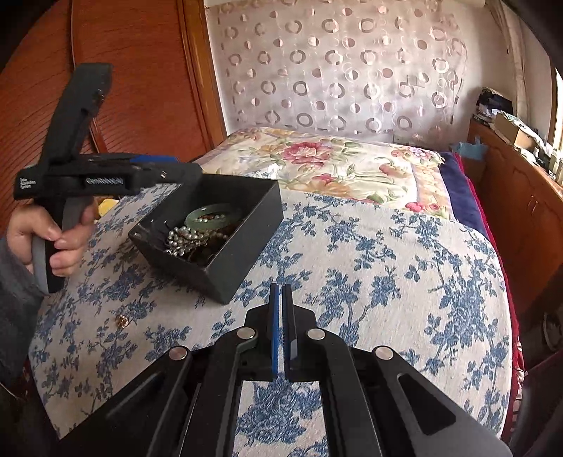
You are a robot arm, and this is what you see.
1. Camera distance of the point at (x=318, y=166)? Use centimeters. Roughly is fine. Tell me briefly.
The point at (x=318, y=166) sits 95cm from the camera.
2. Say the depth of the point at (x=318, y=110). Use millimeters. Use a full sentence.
The distance from the camera to the point at (x=318, y=110) is 1734mm.
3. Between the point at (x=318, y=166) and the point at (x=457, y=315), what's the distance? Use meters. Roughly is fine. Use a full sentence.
In the real scene, the point at (x=318, y=166) and the point at (x=457, y=315) are separated by 0.90m, point to point.
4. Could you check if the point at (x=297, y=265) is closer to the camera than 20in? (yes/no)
yes
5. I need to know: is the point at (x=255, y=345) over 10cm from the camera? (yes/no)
no
